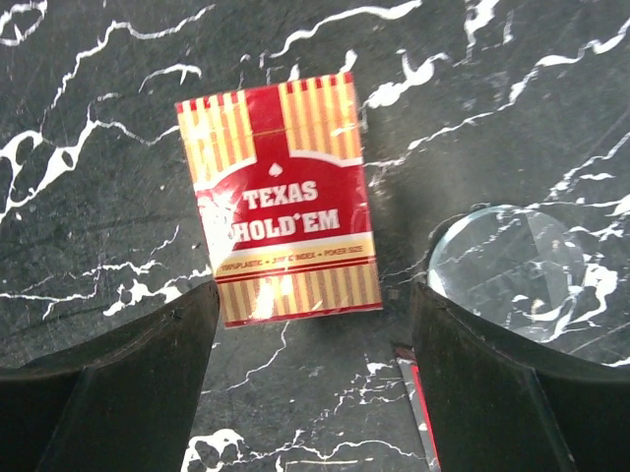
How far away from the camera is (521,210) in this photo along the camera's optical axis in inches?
6.27

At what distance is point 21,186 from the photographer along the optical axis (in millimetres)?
173

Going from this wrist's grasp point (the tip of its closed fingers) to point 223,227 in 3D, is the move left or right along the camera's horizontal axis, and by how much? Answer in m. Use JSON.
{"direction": "left", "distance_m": 0.034}

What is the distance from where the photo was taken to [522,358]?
0.075 m

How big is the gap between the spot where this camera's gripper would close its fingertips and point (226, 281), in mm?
34

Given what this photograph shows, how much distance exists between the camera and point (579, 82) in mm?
150

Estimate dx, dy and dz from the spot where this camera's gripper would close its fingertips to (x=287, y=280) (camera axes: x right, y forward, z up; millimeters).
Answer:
(-9, 4, 4)

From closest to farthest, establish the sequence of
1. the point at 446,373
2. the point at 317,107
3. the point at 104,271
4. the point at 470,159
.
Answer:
the point at 446,373, the point at 317,107, the point at 470,159, the point at 104,271

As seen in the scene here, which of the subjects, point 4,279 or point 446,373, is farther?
point 4,279

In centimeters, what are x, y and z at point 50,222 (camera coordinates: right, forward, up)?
(-12.2, 17.6, 0.8)

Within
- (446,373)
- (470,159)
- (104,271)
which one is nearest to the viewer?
(446,373)

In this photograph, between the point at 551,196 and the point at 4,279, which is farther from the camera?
the point at 4,279

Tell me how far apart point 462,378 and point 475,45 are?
126 mm

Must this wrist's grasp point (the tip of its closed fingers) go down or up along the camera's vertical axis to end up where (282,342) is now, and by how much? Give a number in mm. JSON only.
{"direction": "down", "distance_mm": 29}

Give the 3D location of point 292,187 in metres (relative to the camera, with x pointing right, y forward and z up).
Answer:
(-0.008, 0.145, 0.020)

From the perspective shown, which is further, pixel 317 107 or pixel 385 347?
pixel 385 347

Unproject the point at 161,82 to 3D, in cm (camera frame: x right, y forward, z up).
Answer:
(-6.4, 15.9, 6.6)

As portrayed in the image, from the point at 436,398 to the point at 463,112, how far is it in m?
0.110

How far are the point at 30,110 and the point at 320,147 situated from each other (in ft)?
0.426

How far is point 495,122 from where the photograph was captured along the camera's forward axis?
0.155 m

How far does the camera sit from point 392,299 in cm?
17.4

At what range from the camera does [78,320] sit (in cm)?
18.6

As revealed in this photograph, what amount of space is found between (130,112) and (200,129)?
0.144 feet

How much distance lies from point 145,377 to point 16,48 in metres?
0.159

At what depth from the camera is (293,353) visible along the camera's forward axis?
0.601 ft

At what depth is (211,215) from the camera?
0.149 meters

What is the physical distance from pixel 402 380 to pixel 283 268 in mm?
83
